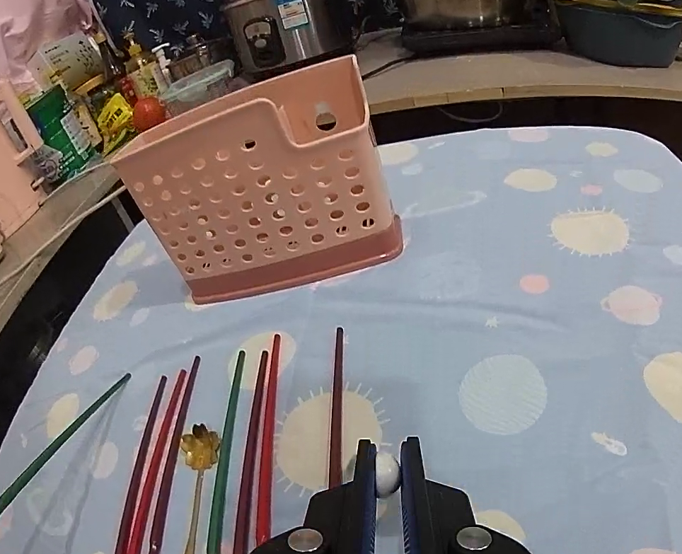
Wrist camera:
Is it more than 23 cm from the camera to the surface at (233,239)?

yes

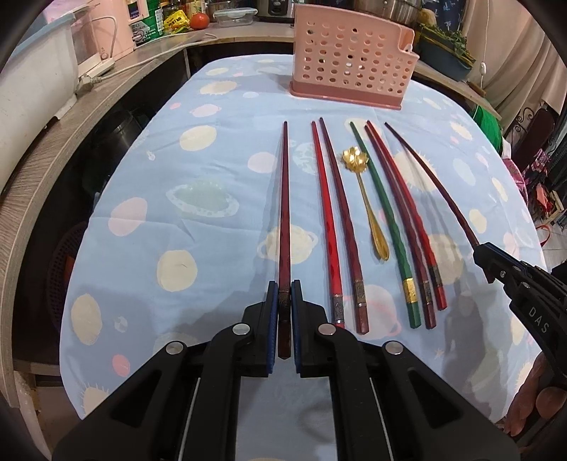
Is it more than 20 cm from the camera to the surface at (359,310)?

no

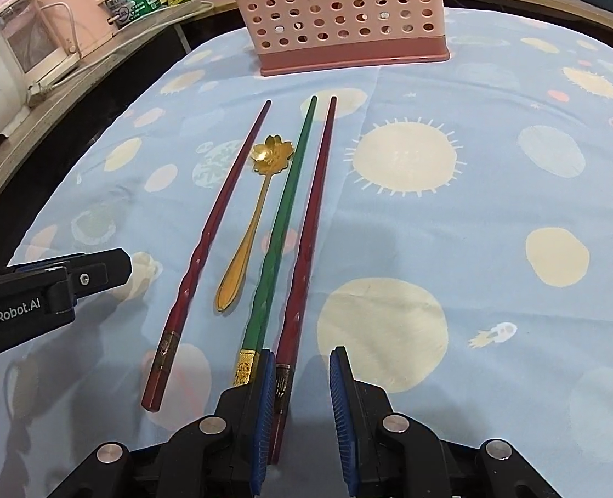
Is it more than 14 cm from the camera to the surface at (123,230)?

yes

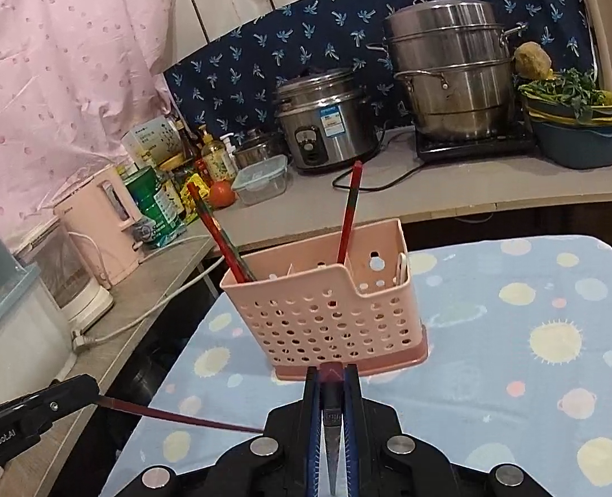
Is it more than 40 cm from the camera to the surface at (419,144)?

yes

